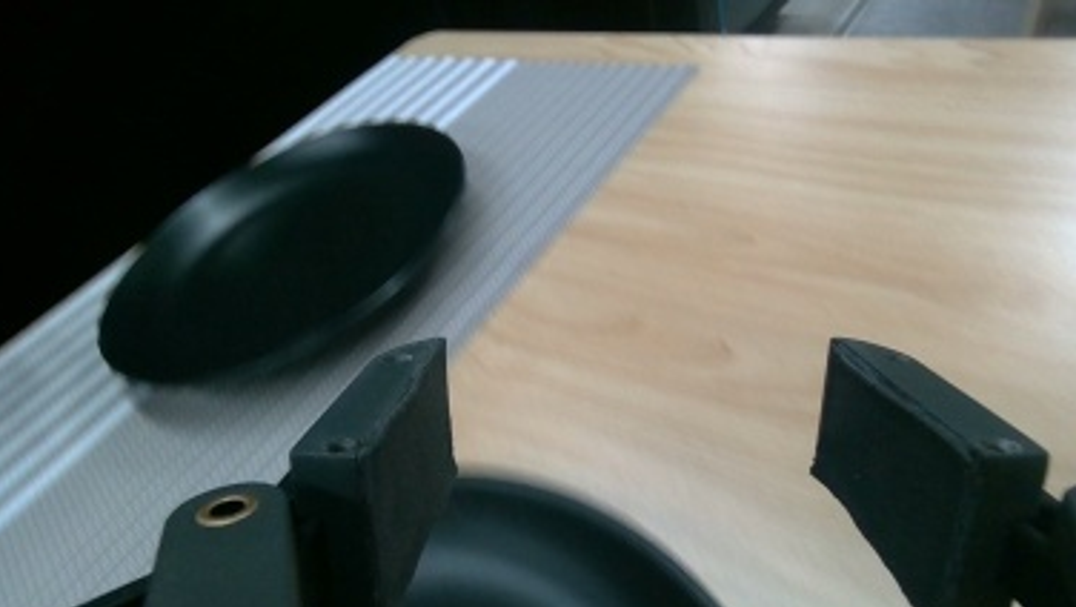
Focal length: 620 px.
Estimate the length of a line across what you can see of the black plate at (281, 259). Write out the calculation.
True size ≈ 21.2 cm
Edge pixels: (100, 350), (466, 167)
Size in pixels = √((466 − 100)² + (350 − 167)²) = 409 px
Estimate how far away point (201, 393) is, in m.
0.32
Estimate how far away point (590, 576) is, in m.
0.17
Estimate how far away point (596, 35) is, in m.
0.46
